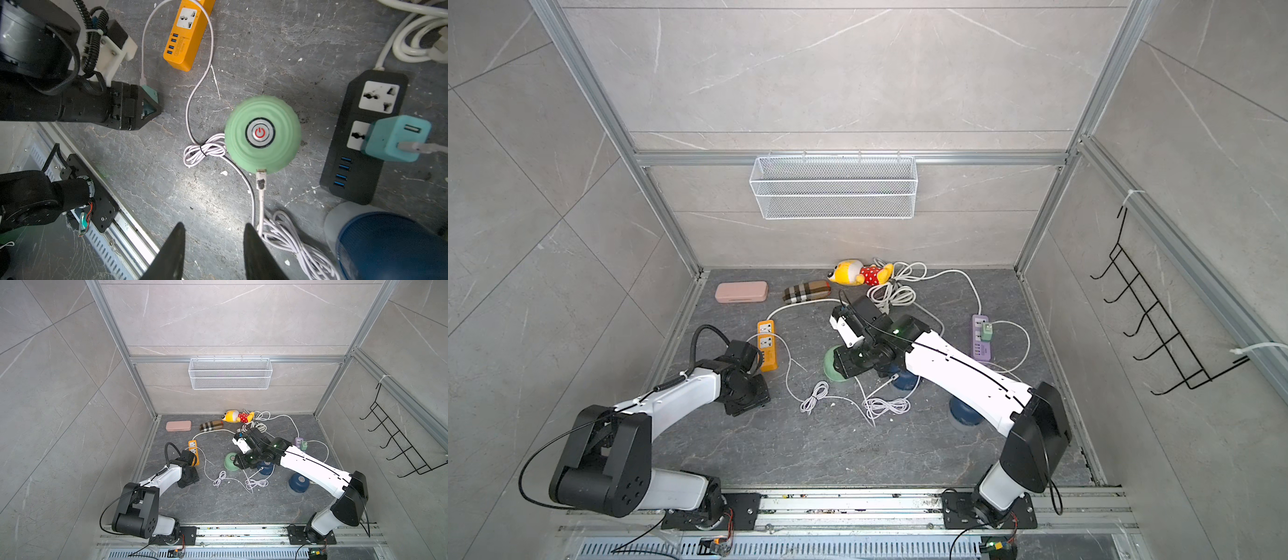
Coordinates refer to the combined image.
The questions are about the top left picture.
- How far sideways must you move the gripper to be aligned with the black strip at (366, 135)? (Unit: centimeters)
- Maybe 19 centimeters right.
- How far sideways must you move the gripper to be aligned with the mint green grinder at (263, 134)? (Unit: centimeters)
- Maybe 5 centimeters right.
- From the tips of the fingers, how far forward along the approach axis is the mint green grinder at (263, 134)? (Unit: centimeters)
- About 8 centimeters, forward only.
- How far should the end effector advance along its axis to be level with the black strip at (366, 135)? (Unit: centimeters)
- That'd be 12 centimeters.
